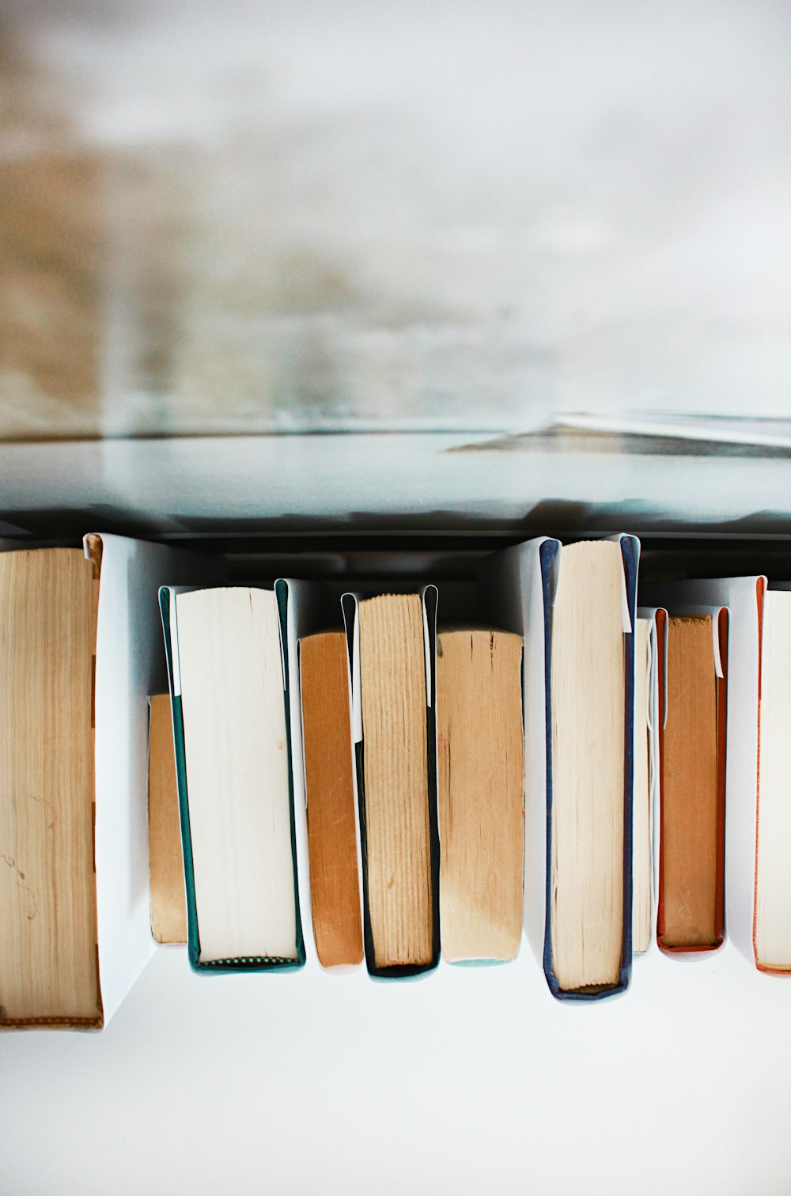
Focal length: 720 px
1. Find the distance between the white book cover near (127, 740) and the camera. Answer in a sentence.
Measured from the camera, the white book cover near (127, 740) is 0.258 m away.
2. Along the viewing direction, how far away is the teal book cover near (184, 804)? Answer in a sentence.
The distance between the lens and the teal book cover near (184, 804) is 0.246 m.
3. What distance separates the navy blue book cover near (630, 769) from the book near (576, 751)? Answer in a sentence.
The segment joining the navy blue book cover near (630, 769) and the book near (576, 751) has a length of 0.019 m.
